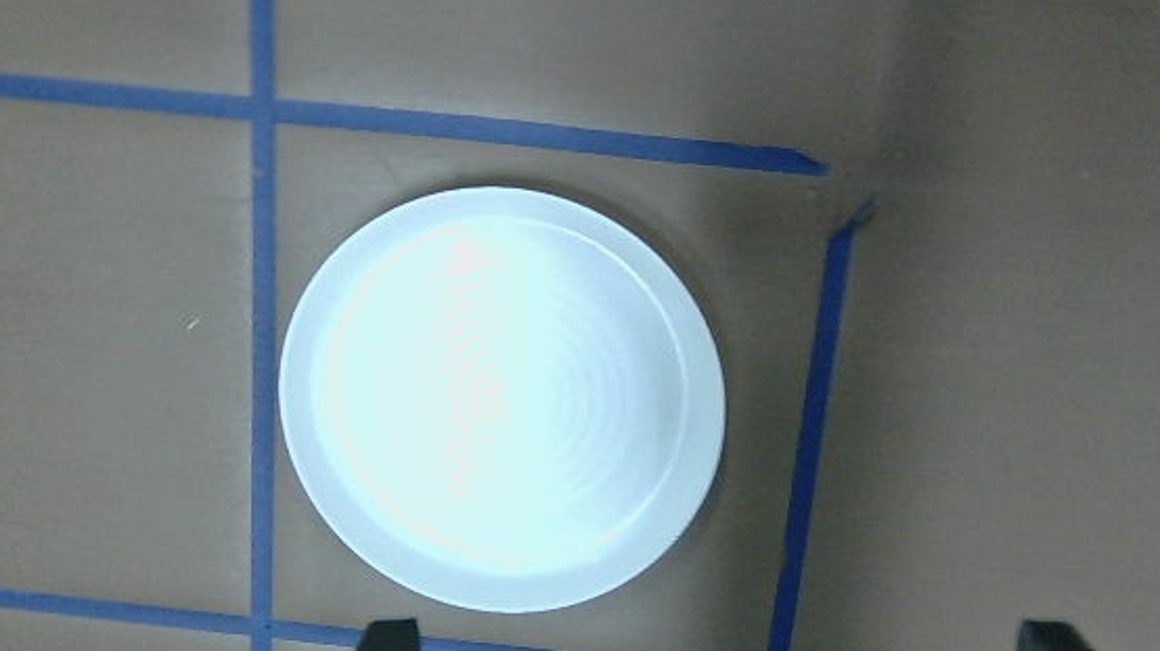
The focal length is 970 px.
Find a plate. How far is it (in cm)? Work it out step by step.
Pixel: (501, 375)
Edge pixels: (281, 398), (723, 398)
Size in pixels = 723 − 281 = 442 px
Actual size ≈ 18.5 cm
Depth = focal length × actual size / size in pixels = 970 × 18.5 / 442 = 40.6 cm
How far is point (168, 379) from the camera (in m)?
0.420
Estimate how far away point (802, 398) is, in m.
0.413
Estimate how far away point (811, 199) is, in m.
0.394
